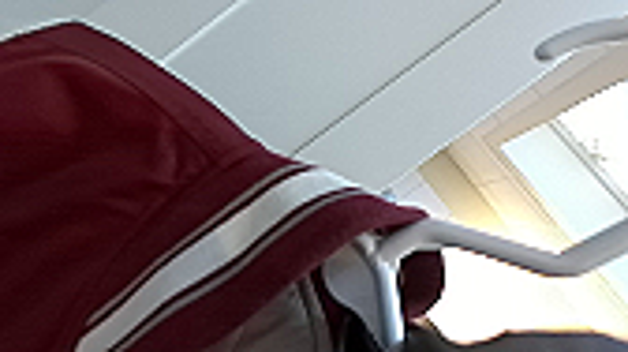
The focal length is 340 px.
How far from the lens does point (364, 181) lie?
0.370 metres

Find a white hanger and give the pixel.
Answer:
[487, 245]

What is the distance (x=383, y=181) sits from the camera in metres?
0.370
